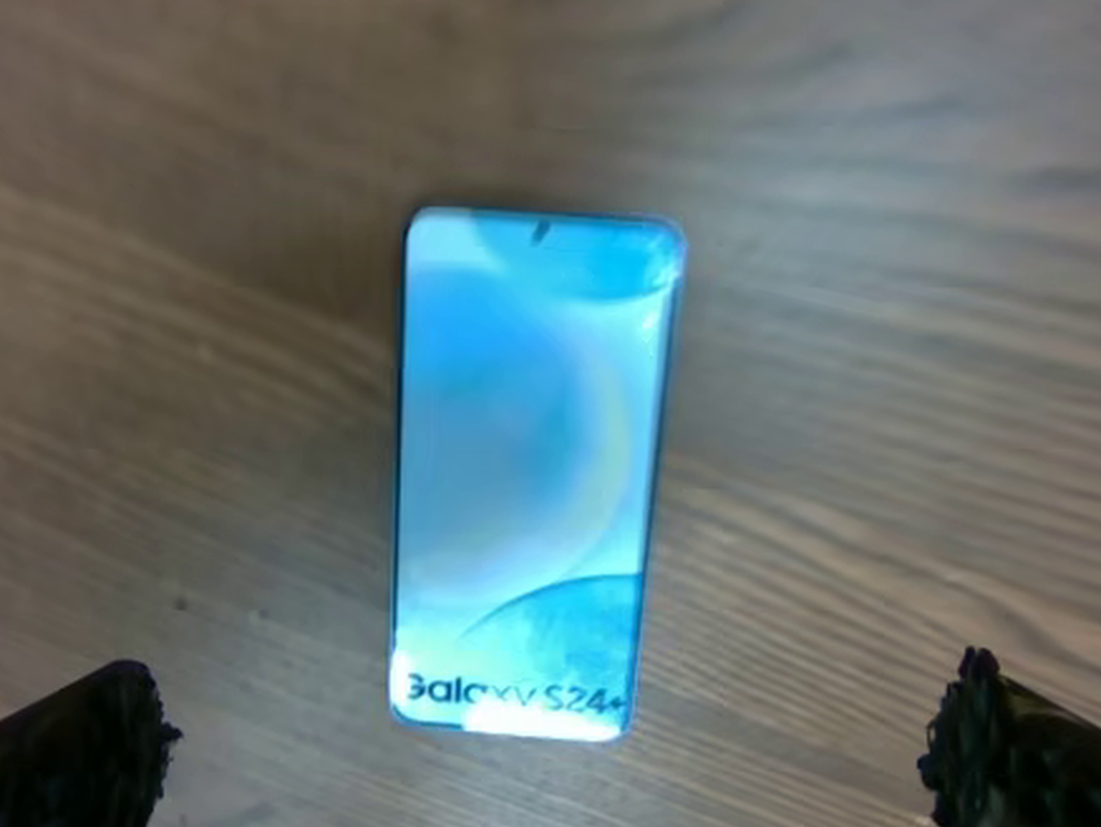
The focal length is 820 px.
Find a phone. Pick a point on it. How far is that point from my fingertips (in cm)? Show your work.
Where the fingertips would meet: pixel (555, 710), depth ≈ 9.5 cm
Phone: pixel (542, 291), depth ≈ 22.3 cm
Ahead = object depth - fingertip depth = 22.3 - 9.5 = 12.8 cm
Right of the fingertips ≈ -0.5 cm
Down from the fingertips ≈ -6.9 cm
Total distance = √(ahead² + right² + down²) = √(12.8² + (-0.5)² + (-6.9)²) = 14.5 cm
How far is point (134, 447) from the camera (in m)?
0.247
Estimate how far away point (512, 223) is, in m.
0.220
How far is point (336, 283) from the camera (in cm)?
23.4
